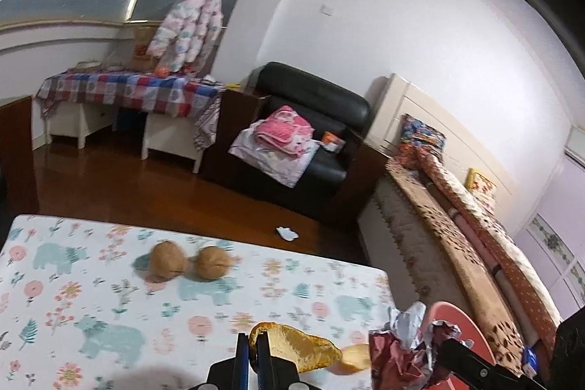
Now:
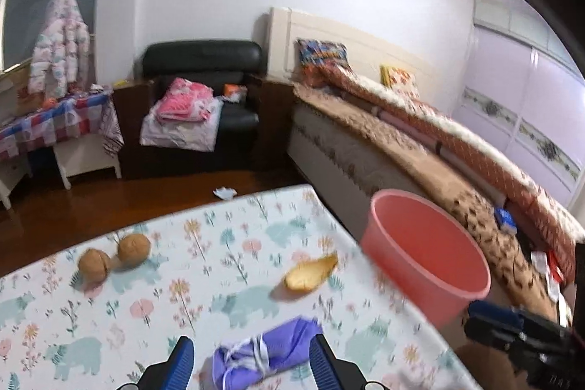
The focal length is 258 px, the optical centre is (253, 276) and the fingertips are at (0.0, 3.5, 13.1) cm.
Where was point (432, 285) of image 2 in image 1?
out of view
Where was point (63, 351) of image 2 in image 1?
[100, 328]
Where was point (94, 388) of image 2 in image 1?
[121, 382]
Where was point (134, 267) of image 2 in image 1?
[205, 280]
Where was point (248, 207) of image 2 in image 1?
[326, 270]
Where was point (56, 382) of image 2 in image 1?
[80, 356]
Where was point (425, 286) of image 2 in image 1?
out of view
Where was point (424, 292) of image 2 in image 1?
out of view
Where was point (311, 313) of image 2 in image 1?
out of view
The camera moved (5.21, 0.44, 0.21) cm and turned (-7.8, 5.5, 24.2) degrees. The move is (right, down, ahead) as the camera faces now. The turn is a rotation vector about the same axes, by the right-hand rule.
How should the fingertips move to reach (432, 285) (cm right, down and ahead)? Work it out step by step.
Same point in image 1: out of view, so can't triangulate
Depth: about 23.6 cm
Right of the camera: about 19.8 cm
Down from the camera: about 1.1 cm
From the fingertips = (right, down, depth) - fingertips = (19.8, 1.1, 23.6) - (0.0, 3.5, 13.1) = (19.8, -2.4, 10.5) cm
Would the fingertips close on that exact spot? no
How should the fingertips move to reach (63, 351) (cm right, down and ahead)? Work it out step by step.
Same point in image 1: (100, 328)
Lens distortion: too large to triangulate
Depth: about 18.4 cm
Right of the camera: about -17.6 cm
Down from the camera: about 6.9 cm
From the fingertips = (right, down, depth) - fingertips = (-17.6, 6.9, 18.4) - (0.0, 3.5, 13.1) = (-17.6, 3.4, 5.3) cm
Would the fingertips close on that exact spot? no
